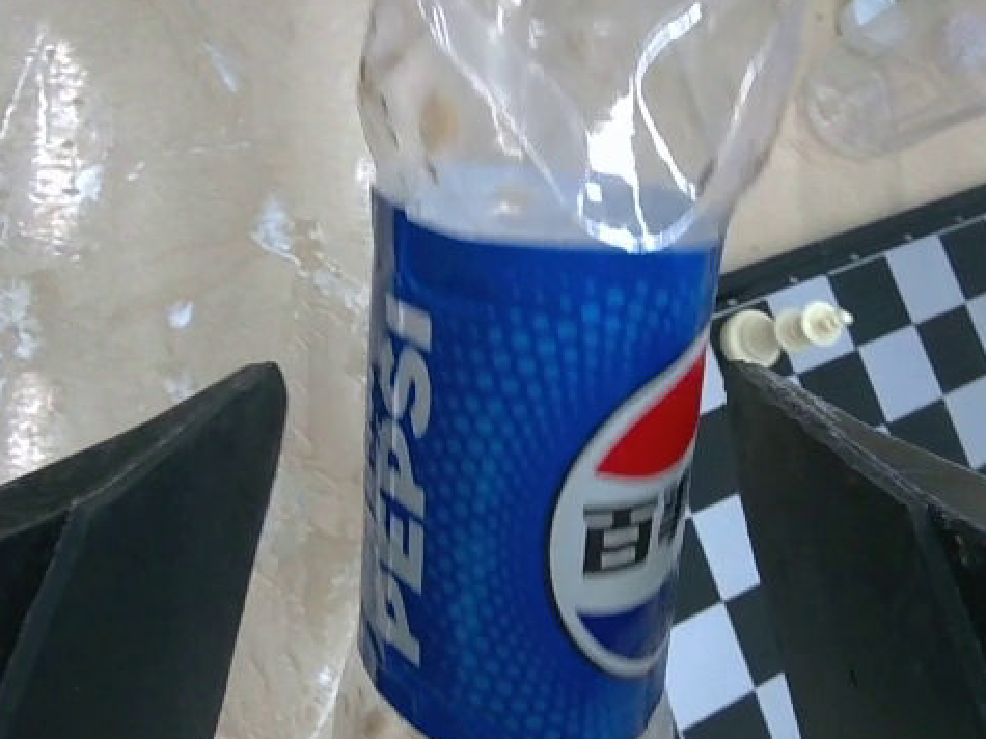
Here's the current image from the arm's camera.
Which way should the chessboard near (976, 353) be pushed to move it toward the nearest side edge of the photo, left or right?
=> right
Which way must the camera pan, left or right, for the chessboard near (976, 353) to leave the frame without ever passing the middle?
=> left
